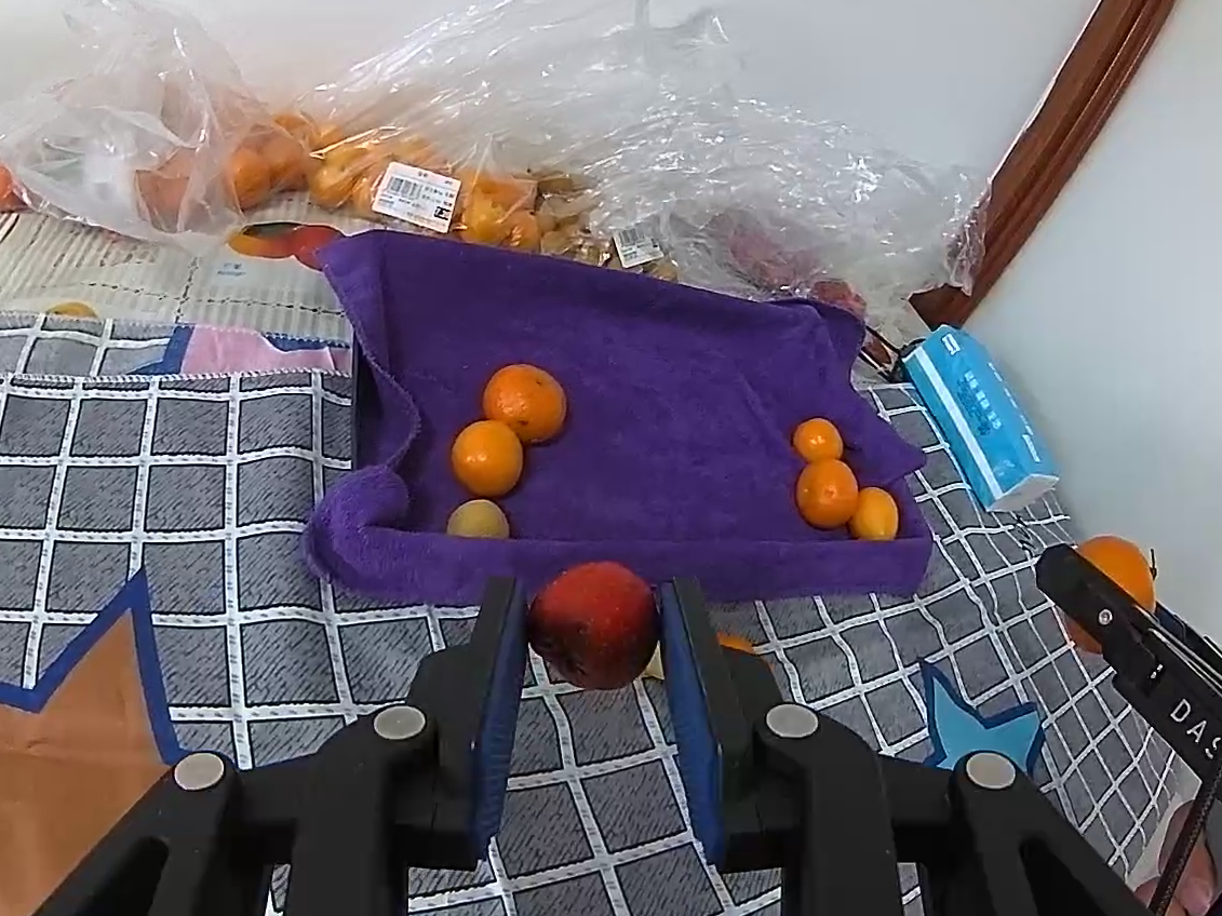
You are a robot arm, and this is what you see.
### In terms of distance to the camera, which is greater: the small orange @ (828,494) or the small red fruit @ (593,620)? Answer in a sentence.
Seen from the camera, of the small orange @ (828,494) and the small red fruit @ (593,620) the further one is the small orange.

### Does the small red fruit @ (593,620) measure wider than 4 cm across? (yes/no)
No

